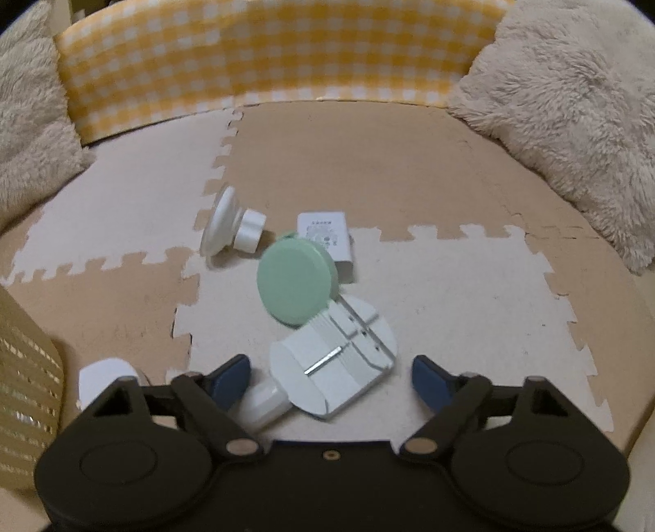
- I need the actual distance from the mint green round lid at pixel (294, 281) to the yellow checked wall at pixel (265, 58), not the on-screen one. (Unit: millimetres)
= 346
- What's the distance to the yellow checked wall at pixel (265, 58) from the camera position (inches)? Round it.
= 13
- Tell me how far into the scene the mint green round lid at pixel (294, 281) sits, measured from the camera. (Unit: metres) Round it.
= 0.17
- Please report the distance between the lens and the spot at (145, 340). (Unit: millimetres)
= 175
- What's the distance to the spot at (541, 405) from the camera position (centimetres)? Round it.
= 7
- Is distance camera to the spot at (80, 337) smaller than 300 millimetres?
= Yes
